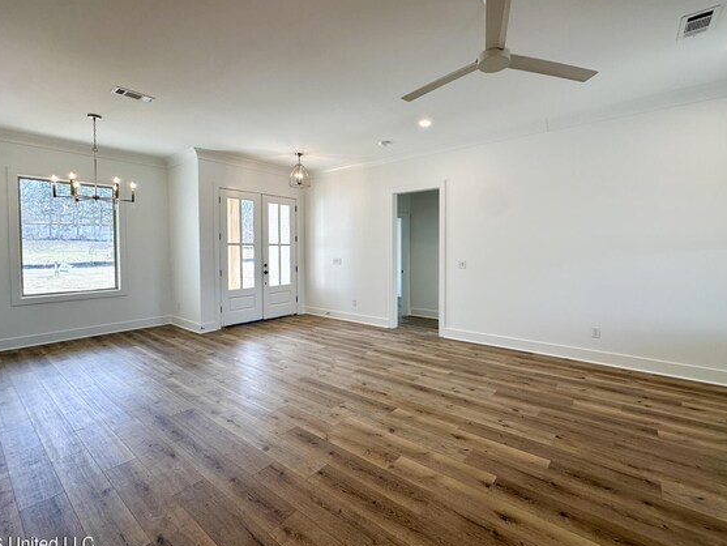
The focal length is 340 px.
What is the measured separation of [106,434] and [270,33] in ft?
10.5

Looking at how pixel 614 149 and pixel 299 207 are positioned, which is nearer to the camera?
pixel 614 149

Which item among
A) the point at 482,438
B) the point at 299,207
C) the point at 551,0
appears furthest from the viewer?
the point at 299,207

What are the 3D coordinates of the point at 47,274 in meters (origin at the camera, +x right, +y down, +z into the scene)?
(-4.58, 0.01, 5.25)

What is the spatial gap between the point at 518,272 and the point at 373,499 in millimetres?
3433

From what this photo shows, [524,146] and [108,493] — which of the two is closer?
[108,493]

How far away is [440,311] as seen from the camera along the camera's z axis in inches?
205

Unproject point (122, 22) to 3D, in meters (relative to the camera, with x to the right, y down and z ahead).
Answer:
(-1.62, -1.69, 2.32)

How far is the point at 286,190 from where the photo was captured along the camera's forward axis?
22.2ft

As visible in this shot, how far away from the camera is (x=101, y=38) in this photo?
2503 millimetres

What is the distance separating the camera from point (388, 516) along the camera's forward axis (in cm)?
183

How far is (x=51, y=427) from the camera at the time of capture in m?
2.86

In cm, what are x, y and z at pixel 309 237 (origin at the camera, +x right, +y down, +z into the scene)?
(-108, -76, 708)

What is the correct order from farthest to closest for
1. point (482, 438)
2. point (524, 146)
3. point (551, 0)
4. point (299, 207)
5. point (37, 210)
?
point (299, 207) > point (37, 210) > point (524, 146) > point (482, 438) > point (551, 0)

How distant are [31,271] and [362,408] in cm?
528

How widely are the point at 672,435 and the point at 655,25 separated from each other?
2.95 metres

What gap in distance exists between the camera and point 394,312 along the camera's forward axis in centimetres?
586

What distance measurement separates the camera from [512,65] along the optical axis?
6.33 ft

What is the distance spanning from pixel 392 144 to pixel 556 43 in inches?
109

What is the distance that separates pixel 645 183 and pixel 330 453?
4.12 m

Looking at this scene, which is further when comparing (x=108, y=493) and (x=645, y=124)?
(x=645, y=124)

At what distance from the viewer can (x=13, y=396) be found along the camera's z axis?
344cm

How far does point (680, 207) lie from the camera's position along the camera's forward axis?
3.33m
